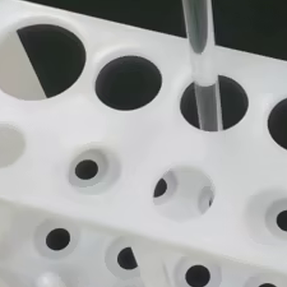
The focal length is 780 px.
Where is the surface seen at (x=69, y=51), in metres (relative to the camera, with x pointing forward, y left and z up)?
(0.369, 0.034, 0.042)

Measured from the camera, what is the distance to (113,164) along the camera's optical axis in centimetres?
25.0

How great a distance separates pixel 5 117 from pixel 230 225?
78 millimetres

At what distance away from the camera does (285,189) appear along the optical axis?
8.93 inches

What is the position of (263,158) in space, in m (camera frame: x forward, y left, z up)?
(0.232, -0.036, -0.005)

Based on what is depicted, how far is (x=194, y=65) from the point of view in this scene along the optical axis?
0.780 ft

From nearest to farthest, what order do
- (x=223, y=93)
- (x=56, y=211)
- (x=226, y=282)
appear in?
(x=56, y=211), (x=223, y=93), (x=226, y=282)

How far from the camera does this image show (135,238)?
0.749 feet

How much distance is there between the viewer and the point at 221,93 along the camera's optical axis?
0.253 m

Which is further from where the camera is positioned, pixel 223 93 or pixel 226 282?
pixel 226 282

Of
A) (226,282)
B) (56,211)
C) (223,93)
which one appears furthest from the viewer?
(226,282)

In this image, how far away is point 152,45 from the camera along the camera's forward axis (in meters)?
0.255

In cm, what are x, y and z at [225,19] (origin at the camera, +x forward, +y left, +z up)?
(36.8, -3.8, 5.8)

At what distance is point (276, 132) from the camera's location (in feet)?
1.111

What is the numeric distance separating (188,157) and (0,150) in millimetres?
60

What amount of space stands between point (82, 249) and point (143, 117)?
0.090 meters

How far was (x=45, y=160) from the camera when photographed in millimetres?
240

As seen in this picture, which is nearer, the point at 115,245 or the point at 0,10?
the point at 0,10

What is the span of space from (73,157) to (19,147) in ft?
0.074

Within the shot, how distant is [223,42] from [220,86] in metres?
0.115

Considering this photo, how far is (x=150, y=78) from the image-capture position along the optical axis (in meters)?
0.361
